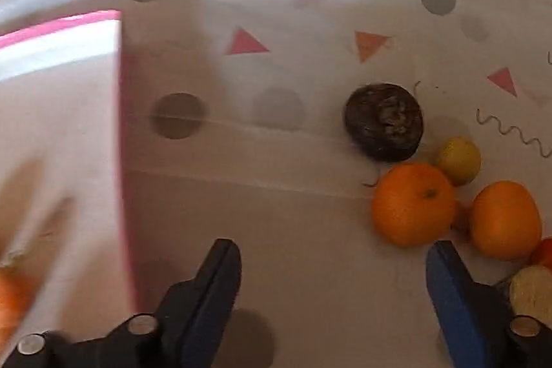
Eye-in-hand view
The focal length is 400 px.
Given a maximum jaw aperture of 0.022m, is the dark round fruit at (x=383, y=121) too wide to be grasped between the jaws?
yes

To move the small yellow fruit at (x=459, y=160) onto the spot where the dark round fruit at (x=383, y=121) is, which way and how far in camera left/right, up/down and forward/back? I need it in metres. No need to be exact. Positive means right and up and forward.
[-0.04, +0.02, +0.00]

